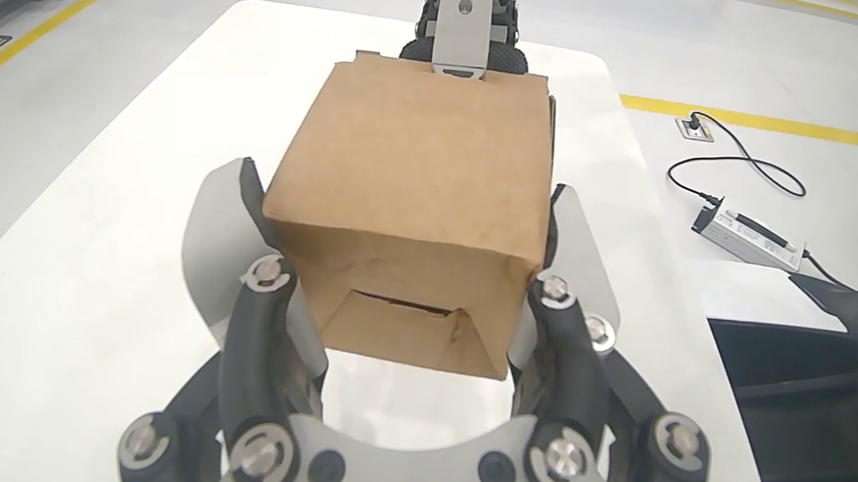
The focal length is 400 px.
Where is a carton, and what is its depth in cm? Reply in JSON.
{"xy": [416, 178], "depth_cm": 10.9}
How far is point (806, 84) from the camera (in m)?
1.814
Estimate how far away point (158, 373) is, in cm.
25.9
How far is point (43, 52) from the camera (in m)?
1.574
